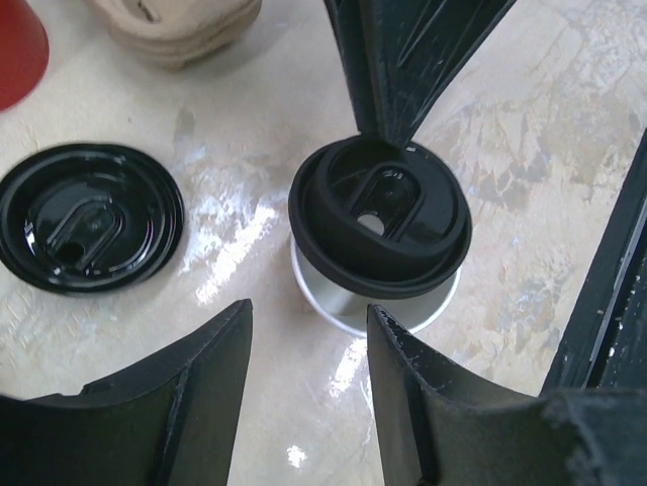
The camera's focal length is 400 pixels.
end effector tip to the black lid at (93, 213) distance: 0.162 meters
